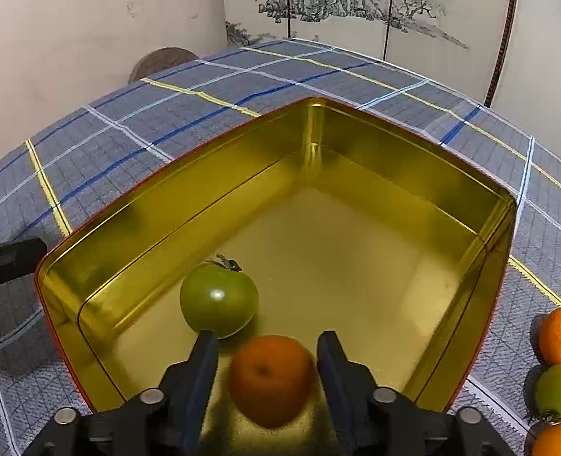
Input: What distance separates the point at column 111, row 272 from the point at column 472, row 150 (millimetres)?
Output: About 364 millimetres, straight-line.
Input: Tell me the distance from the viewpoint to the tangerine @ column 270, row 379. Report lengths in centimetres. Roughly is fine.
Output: About 9 centimetres from the camera.
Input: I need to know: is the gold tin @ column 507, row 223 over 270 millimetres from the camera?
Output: No
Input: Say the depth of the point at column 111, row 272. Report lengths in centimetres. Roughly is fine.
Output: 16 centimetres.
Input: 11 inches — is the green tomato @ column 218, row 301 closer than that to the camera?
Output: Yes
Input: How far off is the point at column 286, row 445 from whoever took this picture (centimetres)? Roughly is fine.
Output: Approximately 11 centimetres.
